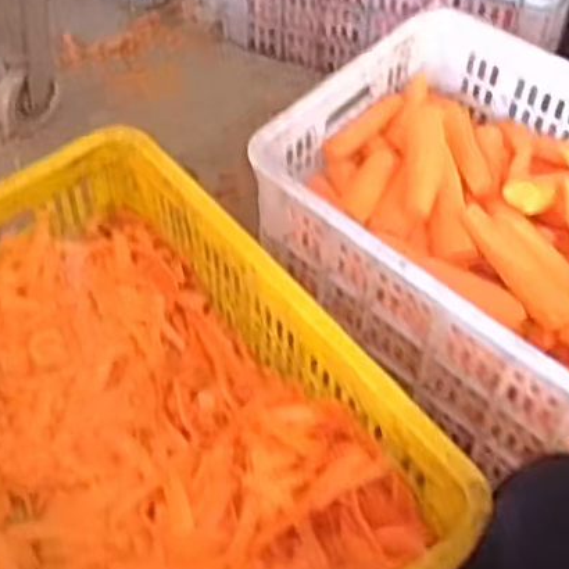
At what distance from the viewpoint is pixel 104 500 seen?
0.799 m

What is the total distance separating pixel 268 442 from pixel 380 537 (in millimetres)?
119

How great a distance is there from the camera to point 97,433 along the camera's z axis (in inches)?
32.84

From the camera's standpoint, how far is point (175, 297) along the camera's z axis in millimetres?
914

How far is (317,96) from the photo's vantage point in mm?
975

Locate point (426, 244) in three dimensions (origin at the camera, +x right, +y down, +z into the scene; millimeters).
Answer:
(149, -44, 935)

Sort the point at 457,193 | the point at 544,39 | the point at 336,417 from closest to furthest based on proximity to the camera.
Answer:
the point at 336,417 → the point at 457,193 → the point at 544,39

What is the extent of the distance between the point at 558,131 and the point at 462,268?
24.3 centimetres

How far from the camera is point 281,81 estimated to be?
4.587 ft

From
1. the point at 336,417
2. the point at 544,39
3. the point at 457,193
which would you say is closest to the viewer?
the point at 336,417

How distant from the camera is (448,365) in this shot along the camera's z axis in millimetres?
892

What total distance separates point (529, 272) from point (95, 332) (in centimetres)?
43.9

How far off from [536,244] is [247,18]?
0.656 m

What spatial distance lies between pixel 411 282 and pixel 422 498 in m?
0.194

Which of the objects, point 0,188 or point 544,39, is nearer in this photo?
point 0,188

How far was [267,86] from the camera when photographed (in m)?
1.408

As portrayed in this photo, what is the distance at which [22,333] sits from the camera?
84.8cm

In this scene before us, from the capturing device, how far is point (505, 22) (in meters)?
1.160

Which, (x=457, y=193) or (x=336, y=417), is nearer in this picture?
(x=336, y=417)

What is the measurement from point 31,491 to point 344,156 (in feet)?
1.669

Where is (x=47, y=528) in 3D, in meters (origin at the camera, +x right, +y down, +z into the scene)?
(-0.215, 0.218, 0.792)

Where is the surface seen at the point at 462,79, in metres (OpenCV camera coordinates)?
(0.221, -0.257, 1.081)

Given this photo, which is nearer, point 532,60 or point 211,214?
point 211,214
